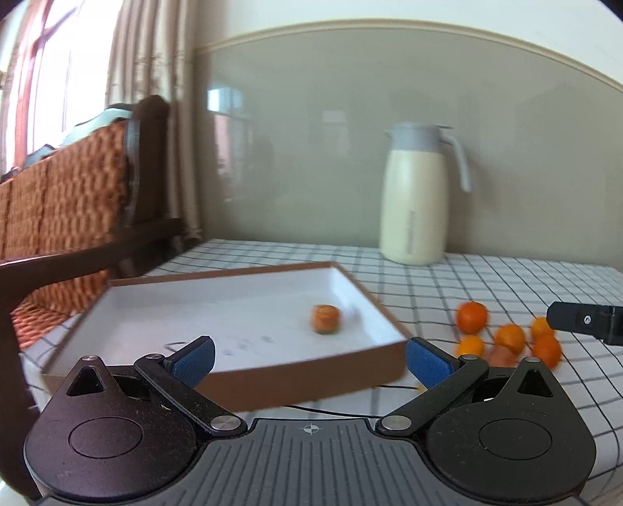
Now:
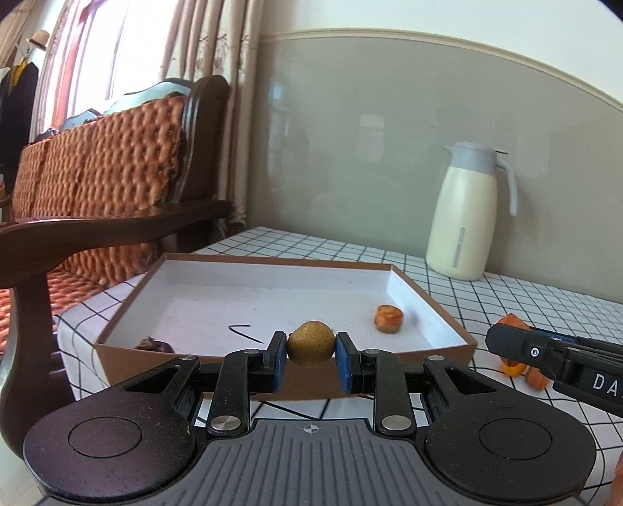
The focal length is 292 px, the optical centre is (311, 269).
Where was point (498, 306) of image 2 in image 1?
[459, 288]
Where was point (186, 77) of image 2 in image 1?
[128, 101]
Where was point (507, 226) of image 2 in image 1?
[464, 203]
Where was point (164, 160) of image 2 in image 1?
[113, 187]
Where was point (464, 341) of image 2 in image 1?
[402, 336]
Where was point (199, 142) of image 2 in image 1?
[144, 164]
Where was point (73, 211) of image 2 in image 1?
[40, 248]
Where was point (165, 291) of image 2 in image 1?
[113, 317]
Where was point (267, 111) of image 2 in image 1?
[208, 123]
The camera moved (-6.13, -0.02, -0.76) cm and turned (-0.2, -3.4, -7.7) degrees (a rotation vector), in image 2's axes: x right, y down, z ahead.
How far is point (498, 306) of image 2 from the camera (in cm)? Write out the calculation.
Same point in image 1: (459, 288)
Lens distortion: too large to triangulate
Depth by eye ≈ 42.3 cm
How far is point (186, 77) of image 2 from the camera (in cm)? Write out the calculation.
Same point in image 1: (128, 101)
Lens distortion: too large to triangulate
Depth by eye ≈ 63.5 cm
